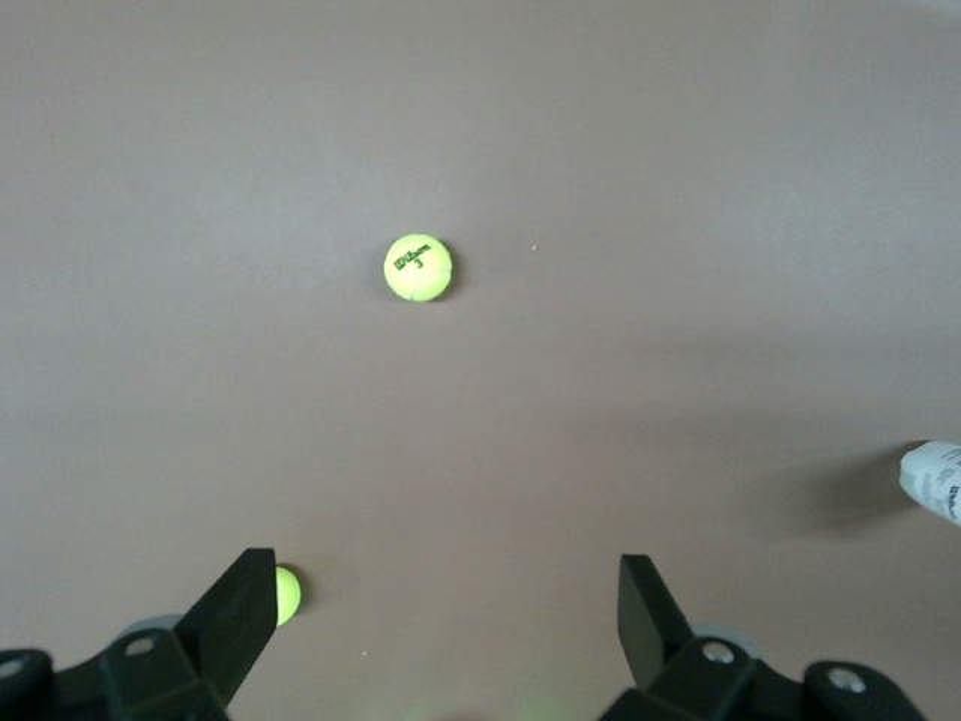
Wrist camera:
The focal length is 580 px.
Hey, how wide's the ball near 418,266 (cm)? 6.6 centimetres
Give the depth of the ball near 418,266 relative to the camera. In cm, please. 57.5 centimetres
